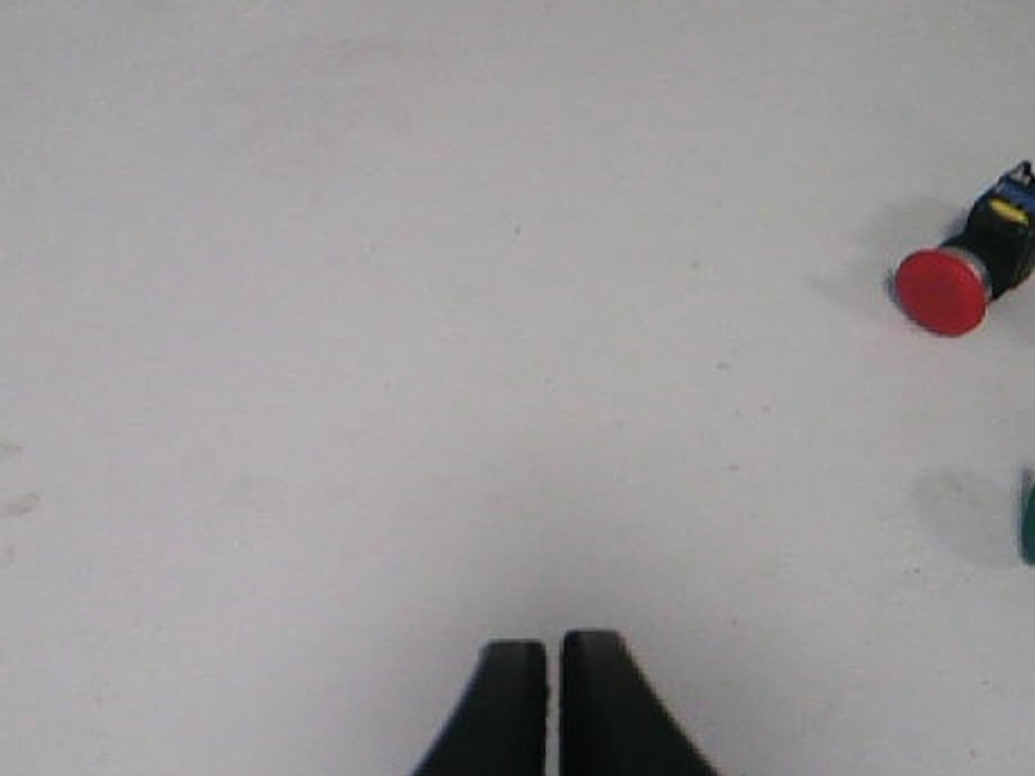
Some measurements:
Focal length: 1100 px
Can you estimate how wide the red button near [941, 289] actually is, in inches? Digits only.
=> 1.5
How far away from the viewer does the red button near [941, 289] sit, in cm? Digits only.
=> 43.0
